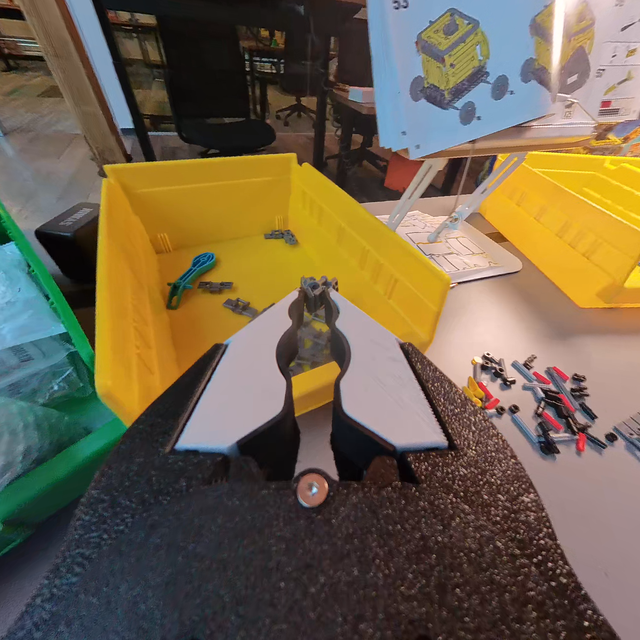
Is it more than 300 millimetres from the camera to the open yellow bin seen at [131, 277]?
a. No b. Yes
a. No

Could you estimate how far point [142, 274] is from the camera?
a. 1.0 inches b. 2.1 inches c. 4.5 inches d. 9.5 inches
d. 9.5 inches

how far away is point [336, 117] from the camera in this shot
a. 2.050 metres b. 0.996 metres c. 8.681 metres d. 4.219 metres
a. 2.050 metres

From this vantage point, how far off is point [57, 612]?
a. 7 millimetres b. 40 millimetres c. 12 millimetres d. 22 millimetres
b. 40 millimetres

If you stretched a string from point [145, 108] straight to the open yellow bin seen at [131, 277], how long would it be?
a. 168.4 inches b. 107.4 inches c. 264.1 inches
a. 168.4 inches

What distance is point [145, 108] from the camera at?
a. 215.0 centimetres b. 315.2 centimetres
b. 315.2 centimetres

